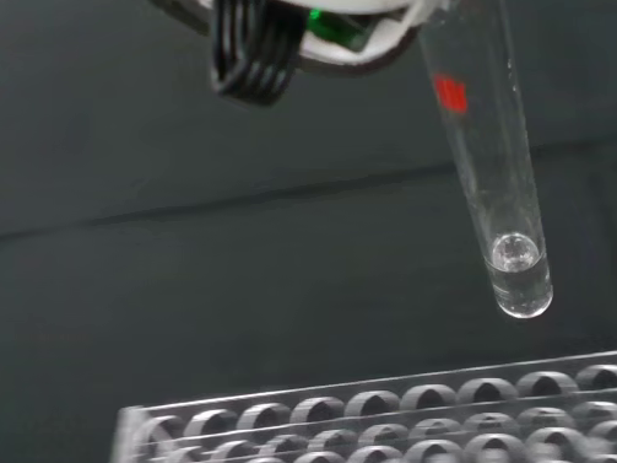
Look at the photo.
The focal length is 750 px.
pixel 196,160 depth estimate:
22 in
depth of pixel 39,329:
19 in
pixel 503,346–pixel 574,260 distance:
3 in
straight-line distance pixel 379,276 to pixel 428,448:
4 in
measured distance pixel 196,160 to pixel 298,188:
3 in
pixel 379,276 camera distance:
18 in
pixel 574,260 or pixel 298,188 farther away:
pixel 298,188
